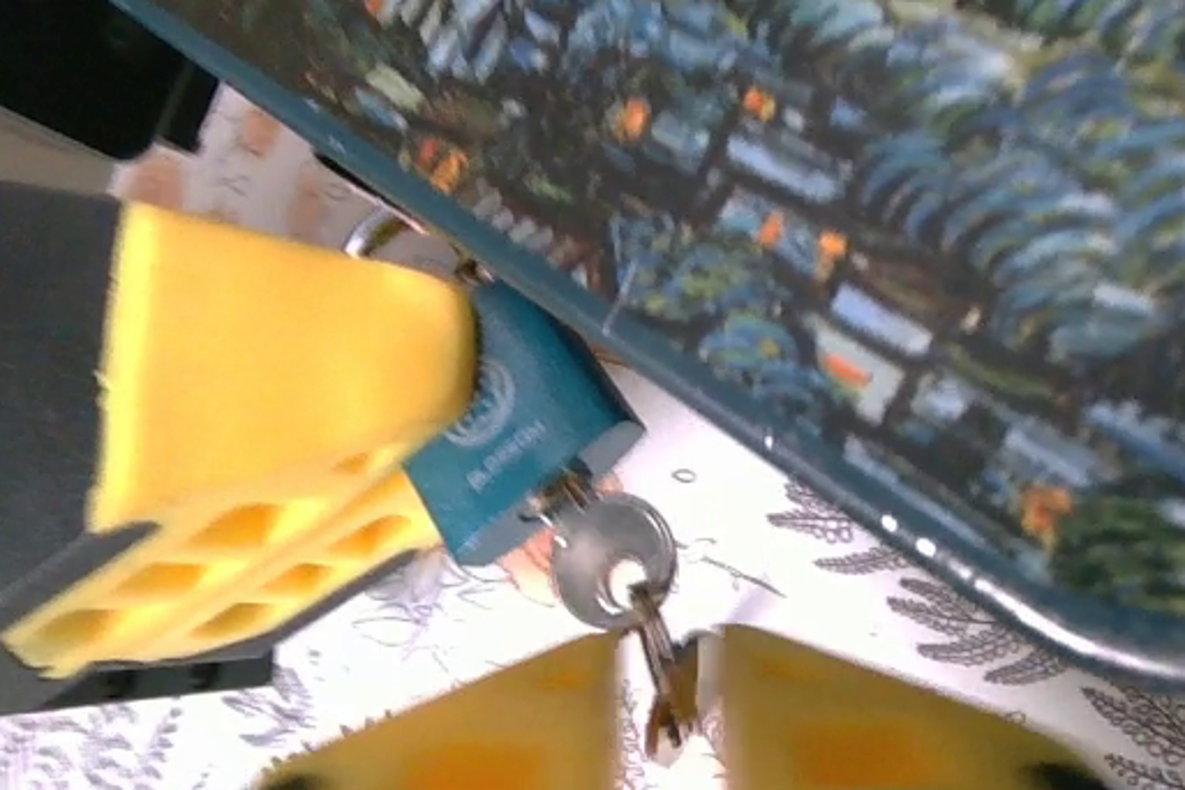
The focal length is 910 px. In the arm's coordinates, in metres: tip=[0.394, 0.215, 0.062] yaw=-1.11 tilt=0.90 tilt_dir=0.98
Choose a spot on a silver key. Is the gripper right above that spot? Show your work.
Silver key: at (610, 557)
Where the gripper would land: (676, 668)
Gap right in the image ≈ -0.005 m
Gap up in the image ≈ 0.011 m
Image right, in the arm's axes = (cos(yaw), sin(yaw)) = (cos(-1.11), sin(-1.11)) = (0.445, -0.896)
Image up, in the arm's axes = (-sin(yaw), cos(yaw)) = (0.896, 0.445)
Move = gap right × image right + gap up × image up = -0.005 × (0.445, -0.896) + 0.011 × (0.896, 0.445) = (0.008, 0.009) m
Goal = tip + move = (0.394, 0.215) + (0.008, 0.009) = (0.402, 0.224) m
Length of the move = √(0.008² + 0.009²) = 0.012 m
Lined up (within 0.02 m)? 0.012 < 0.02, so yes
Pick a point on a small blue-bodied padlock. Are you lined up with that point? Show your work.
Small blue-bodied padlock: at (518, 442)
Where the gripper would land: (676, 668)
Gap right in the image ≈ -0.010 m
Gap up in the image ≈ 0.023 m
Image right, in the arm's axes = (cos(yaw), sin(yaw)) = (cos(-1.11), sin(-1.11)) = (0.445, -0.896)
Image up, in the arm's axes = (-sin(yaw), cos(yaw)) = (0.896, 0.445)
Move = gap right × image right + gap up × image up = -0.010 × (0.445, -0.896) + 0.023 × (0.896, 0.445) = (0.016, 0.019) m
Goal = tip + move = (0.394, 0.215) + (0.016, 0.019) = (0.410, 0.234) m
Length of the move = √(0.016² + 0.019²) = 0.025 m
Lined up (within 0.02 m)? 0.025 ≥ 0.02, so no
